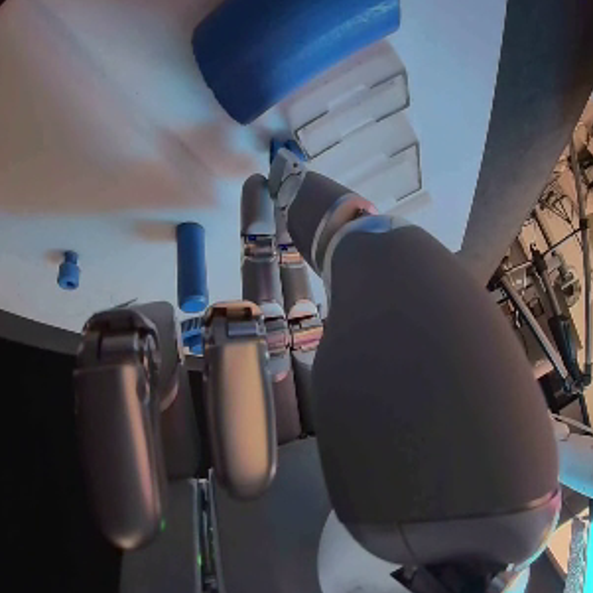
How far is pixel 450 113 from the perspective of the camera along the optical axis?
0.405ft

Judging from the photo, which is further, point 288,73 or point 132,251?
point 132,251

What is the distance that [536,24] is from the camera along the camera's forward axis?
74 mm

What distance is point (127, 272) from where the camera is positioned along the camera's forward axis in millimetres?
157

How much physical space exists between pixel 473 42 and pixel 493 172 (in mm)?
132

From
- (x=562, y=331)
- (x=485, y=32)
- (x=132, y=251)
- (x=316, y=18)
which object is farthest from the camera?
(x=562, y=331)

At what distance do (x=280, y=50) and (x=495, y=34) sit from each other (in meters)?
0.12

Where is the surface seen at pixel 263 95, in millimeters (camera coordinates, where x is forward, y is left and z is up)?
(71, 12, 48)

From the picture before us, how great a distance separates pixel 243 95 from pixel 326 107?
5.0 cm

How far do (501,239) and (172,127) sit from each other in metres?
0.44

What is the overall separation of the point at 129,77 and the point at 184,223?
71mm

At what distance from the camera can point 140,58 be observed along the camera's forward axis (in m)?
0.07

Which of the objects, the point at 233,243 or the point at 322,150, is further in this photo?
the point at 233,243

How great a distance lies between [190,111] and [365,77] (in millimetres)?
75

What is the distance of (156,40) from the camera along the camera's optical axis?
7.0cm

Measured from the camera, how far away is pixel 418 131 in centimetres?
13.1

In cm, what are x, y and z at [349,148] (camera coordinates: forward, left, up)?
(12.2, -2.5, 5.9)

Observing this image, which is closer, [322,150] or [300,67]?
[300,67]

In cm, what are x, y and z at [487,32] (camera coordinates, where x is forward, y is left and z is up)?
(8.2, -9.0, 10.6)

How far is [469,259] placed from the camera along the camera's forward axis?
350 mm

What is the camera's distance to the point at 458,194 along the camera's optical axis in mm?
196

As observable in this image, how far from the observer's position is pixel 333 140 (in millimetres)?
117

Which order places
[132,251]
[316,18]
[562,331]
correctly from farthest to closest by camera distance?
[562,331] > [132,251] > [316,18]
